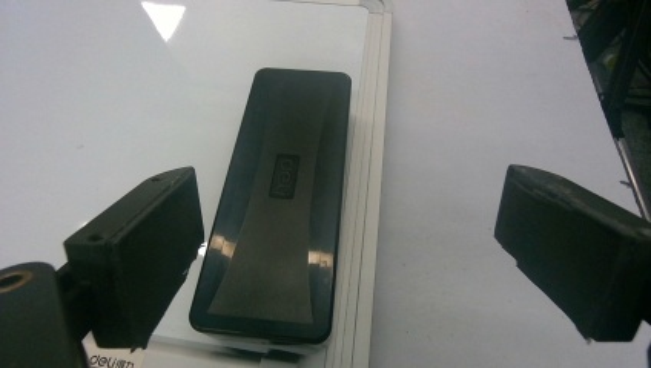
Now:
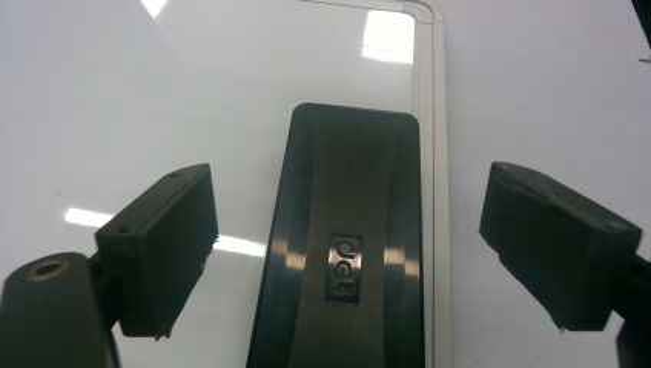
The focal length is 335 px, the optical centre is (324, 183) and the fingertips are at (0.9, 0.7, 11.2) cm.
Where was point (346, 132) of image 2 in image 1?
[293, 88]
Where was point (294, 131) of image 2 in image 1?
[253, 92]
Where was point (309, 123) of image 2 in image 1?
[265, 85]
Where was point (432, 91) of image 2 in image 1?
[377, 64]
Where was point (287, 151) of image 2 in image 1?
[246, 111]
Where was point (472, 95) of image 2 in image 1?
[415, 69]
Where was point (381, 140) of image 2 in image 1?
[319, 94]
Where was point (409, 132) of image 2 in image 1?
[341, 86]
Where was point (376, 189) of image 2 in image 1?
[313, 127]
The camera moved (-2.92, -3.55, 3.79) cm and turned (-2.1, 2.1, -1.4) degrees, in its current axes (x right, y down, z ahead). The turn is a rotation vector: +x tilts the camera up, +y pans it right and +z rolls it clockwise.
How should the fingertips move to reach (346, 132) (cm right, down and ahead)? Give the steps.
In image 1: (293, 88)
Lens distortion: small
Corrected for the turn = (293, 88) rotated by (2.1, -2.1, 1.4) degrees = (283, 73)
Parallax in x = 283 - 346 = -63 px
Pixels from centre = 283 - 324 = -41 px
Depth = (focal length * move right - pixels from centre * move ahead) / parallax = (335 * (-2.92) - (-41) * 3.79) / (-63) = (-978.2 - (-155.39)) / (-63) = -822.81 / (-63) = 13.1 cm
Right of the camera = (x - centre x) * depth / focal length = (346 - 324) * 13.1 / 335 = 0.9 cm
Down from the camera = (y - centre y) * depth / focal length = (132 - 183) * 13.1 / 335 = -2.0 cm
From the fingertips = (right, down, depth) - fingertips = (0.9, -2.0, 13.1) - (0.9, 0.7, 11.2) = (0.0, -2.7, 1.9) cm
Would closing now pinch that exact spot? no
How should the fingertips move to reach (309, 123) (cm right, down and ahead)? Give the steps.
In image 1: (265, 85)
Lens distortion: small
Corrected for the turn = (265, 85) rotated by (2.1, -2.1, 1.4) degrees = (254, 69)
Parallax in x = 254 - 309 = -55 px
Pixels from centre = 254 - 324 = -70 px
Depth = (focal length * move right - pixels from centre * move ahead) / parallax = (335 * (-2.92) - (-70) * 3.79) / (-55) = (-978.2 - (-265.3)) / (-55) = -712.9 / (-55) = 13.0 cm
Right of the camera = (x - centre x) * depth / focal length = (309 - 324) * 13.0 / 335 = -0.6 cm
Down from the camera = (y - centre y) * depth / focal length = (123 - 183) * 13.0 / 335 = -2.3 cm
From the fingertips = (right, down, depth) - fingertips = (-0.6, -2.3, 13.0) - (0.9, 0.7, 11.2) = (-1.5, -3.0, 1.8) cm
Would closing now pinch that exact spot? no
